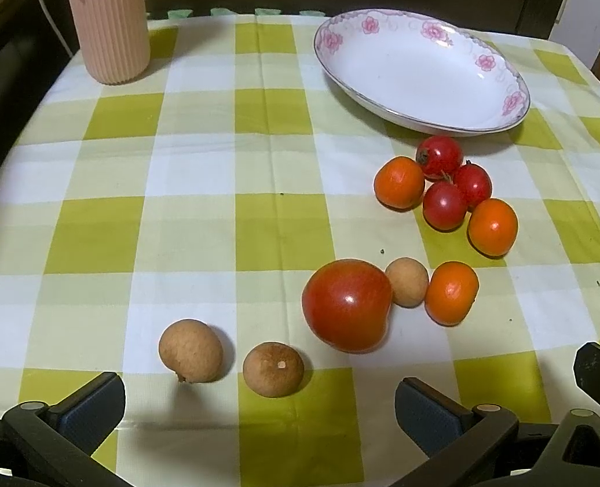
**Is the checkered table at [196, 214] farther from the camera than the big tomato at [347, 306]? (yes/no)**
yes

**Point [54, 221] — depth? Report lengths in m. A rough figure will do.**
0.23 metres

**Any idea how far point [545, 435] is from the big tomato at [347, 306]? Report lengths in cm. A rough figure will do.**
11 centimetres

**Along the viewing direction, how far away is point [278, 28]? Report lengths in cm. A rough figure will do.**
39 centimetres

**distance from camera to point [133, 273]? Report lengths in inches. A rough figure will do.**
9 inches

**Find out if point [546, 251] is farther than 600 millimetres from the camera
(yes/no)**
no

